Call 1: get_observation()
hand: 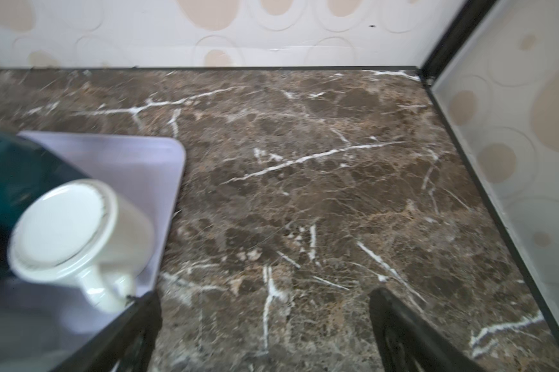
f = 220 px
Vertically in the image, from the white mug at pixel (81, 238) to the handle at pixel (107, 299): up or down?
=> down
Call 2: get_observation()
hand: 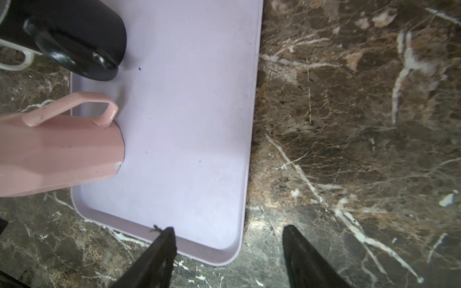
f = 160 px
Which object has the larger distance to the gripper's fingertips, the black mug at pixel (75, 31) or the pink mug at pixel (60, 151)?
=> black mug
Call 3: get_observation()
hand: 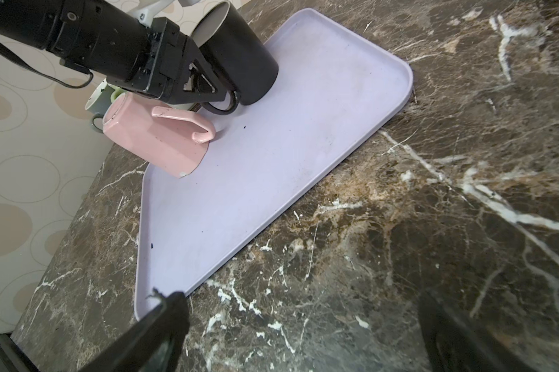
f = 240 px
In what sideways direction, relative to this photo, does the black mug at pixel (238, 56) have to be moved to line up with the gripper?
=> right
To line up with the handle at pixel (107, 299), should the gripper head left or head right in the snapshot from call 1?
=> left
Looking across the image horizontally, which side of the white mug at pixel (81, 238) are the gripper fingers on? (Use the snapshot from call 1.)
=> right
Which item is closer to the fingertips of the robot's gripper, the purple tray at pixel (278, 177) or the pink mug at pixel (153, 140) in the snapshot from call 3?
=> purple tray
